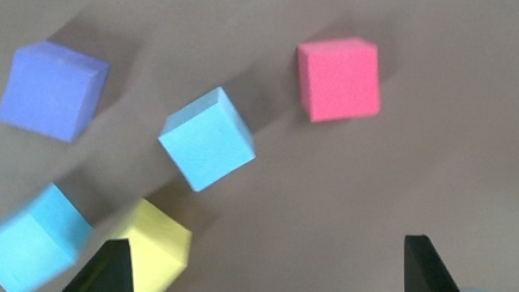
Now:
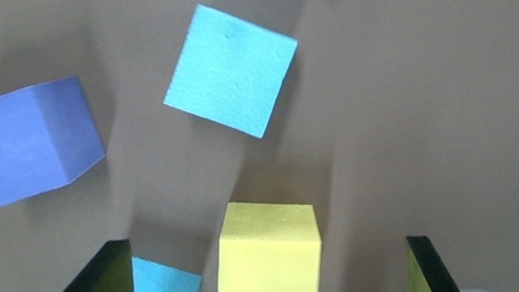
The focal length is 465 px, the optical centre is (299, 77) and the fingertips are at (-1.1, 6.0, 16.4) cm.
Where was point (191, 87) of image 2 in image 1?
[180, 141]
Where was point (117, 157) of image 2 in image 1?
[97, 128]
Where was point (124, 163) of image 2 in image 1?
[98, 134]
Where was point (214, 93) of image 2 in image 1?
[190, 153]
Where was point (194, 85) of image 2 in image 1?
[182, 141]
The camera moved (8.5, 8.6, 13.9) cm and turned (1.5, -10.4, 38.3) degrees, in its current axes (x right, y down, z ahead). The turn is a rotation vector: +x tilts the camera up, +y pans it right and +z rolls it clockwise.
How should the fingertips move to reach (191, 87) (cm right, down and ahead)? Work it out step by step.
Same point in image 1: (180, 141)
Lens distortion: small
Corrected for the turn = (180, 141) rotated by (-1.5, 10.4, -38.3) degrees = (328, 184)
Parallax in x = 328 - 191 = 137 px
Pixels from centre = 328 - 299 = 29 px
Depth = (focal length * move right - pixels from centre * move ahead) / parallax = (465 * 8.5 - 29 * 13.9) / 137 = (3952.5 - 403.1) / 137 = 3549.4 / 137 = 25.9 cm
Right of the camera = (x - centre x) * depth / focal length = (191 - 299) * 25.9 / 465 = -6.0 cm
Down from the camera = (y - centre y) * depth / focal length = (87 - 77) * 25.9 / 465 = 0.6 cm
Offset = (right, down, depth) - fingertips = (-6.0, 0.6, 25.9) - (-1.1, 6.0, 16.4) = (-4.9, -5.4, 9.5) cm
Between the fingers? no
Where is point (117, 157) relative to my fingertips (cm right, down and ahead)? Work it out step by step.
Same point in image 1: (97, 128)
Lens distortion: small
Corrected for the turn = (97, 128) rotated by (-1.5, 10.4, -38.3) degrees = (258, 220)
Parallax in x = 258 - 117 = 141 px
Pixels from centre = 258 - 299 = -41 px
Depth = (focal length * move right - pixels from centre * move ahead) / parallax = (465 * 8.5 - (-41) * 13.9) / 141 = (3952.5 - (-569.9)) / 141 = 4522.4 / 141 = 32.1 cm
Right of the camera = (x - centre x) * depth / focal length = (117 - 299) * 32.1 / 465 = -12.6 cm
Down from the camera = (y - centre y) * depth / focal length = (157 - 77) * 32.1 / 465 = 5.5 cm
Offset = (right, down, depth) - fingertips = (-12.6, 5.5, 32.1) - (-1.1, 6.0, 16.4) = (-11.5, -0.5, 15.7) cm
Between the fingers? no
